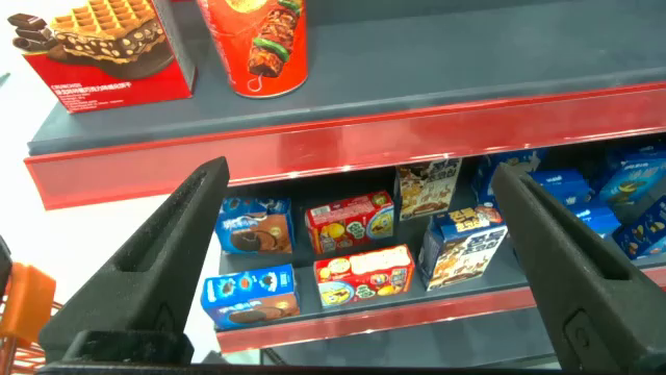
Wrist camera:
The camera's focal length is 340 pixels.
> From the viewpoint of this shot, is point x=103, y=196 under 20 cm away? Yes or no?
No
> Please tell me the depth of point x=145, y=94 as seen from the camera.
The depth is 30.1 cm.
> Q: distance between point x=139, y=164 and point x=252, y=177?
The distance is about 9.2 cm.
